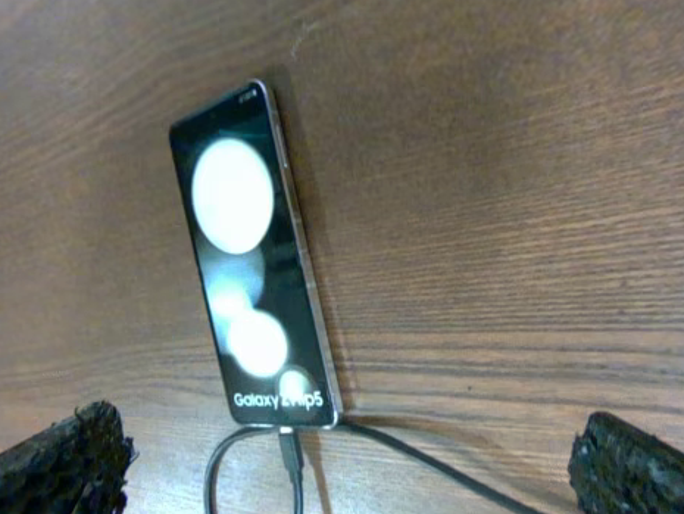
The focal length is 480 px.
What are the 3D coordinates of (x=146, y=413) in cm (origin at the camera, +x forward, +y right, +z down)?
(32.0, -13.0, 10.4)

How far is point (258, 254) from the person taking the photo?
0.233 m

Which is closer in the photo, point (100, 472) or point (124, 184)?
point (100, 472)

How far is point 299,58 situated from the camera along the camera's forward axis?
0.708 ft

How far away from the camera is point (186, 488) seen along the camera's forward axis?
308 millimetres

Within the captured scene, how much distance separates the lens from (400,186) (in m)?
0.197

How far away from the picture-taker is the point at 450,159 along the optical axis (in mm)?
184

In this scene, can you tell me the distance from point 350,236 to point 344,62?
0.074m

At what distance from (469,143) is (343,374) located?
0.119 meters

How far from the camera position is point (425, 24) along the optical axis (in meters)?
0.182

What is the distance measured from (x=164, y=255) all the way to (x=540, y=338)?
0.703 ft

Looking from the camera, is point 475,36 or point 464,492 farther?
point 464,492

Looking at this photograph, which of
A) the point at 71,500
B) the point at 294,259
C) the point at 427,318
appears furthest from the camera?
the point at 294,259

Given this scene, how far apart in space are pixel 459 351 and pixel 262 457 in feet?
0.450

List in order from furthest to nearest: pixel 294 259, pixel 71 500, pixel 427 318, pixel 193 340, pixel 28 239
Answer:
1. pixel 28 239
2. pixel 193 340
3. pixel 294 259
4. pixel 427 318
5. pixel 71 500

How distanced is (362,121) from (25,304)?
342 millimetres

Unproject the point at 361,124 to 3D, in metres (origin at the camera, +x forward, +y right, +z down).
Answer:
(0.203, 0.008, -0.056)

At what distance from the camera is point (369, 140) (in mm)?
202

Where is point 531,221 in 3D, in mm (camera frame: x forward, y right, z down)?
(171, 69, -13)

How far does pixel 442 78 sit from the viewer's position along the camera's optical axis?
0.181 meters

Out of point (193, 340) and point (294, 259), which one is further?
point (193, 340)

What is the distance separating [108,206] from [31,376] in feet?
0.640

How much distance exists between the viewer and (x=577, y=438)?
171 millimetres
